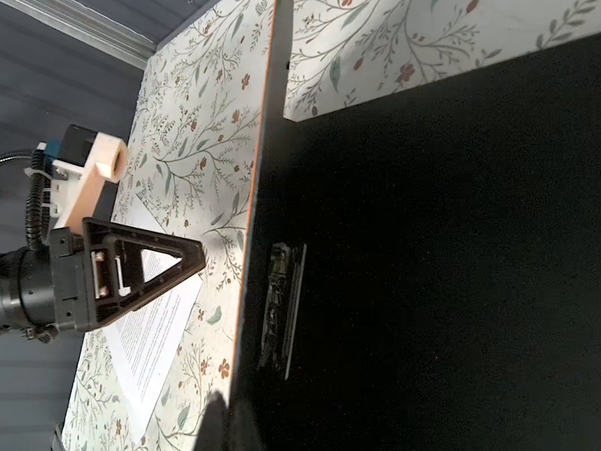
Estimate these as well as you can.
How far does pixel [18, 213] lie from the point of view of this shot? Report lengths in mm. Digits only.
635
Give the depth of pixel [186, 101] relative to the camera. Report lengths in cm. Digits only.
55.0
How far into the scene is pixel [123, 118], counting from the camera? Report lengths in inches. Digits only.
29.8
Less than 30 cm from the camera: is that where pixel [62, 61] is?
No
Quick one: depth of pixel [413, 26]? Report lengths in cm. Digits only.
28.5
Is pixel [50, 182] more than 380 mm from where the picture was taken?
No
